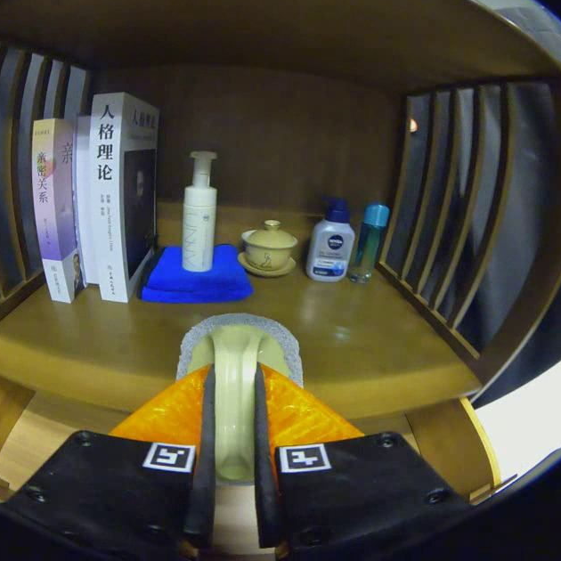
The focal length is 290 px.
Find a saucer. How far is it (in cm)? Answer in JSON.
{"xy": [261, 272], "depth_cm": 40.6}
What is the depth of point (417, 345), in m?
0.27
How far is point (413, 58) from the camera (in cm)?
21.6
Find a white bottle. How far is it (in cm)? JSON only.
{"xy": [332, 234], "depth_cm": 38.7}
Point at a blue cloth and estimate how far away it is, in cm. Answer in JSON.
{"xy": [218, 286], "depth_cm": 34.6}
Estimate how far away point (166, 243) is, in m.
0.48
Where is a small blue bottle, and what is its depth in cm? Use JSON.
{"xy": [376, 215], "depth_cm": 37.3}
